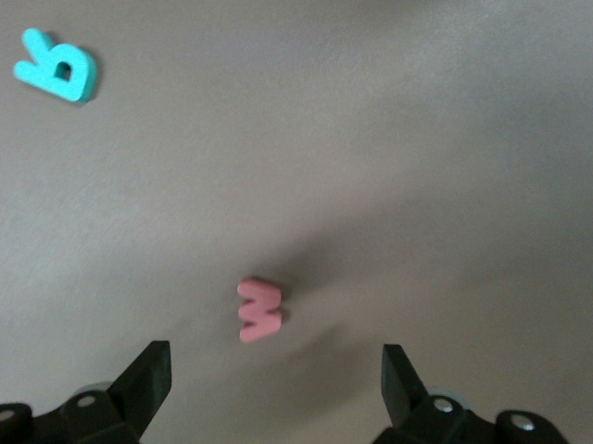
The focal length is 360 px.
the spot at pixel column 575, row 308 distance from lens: 21.2 centimeters
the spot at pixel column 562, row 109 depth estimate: 19.2 centimeters
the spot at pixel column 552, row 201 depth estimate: 20.1 centimeters
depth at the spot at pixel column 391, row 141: 19.4 centimeters
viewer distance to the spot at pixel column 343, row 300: 20.9 centimeters
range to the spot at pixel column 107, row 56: 18.4 centimeters
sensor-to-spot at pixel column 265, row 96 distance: 18.9 centimeters
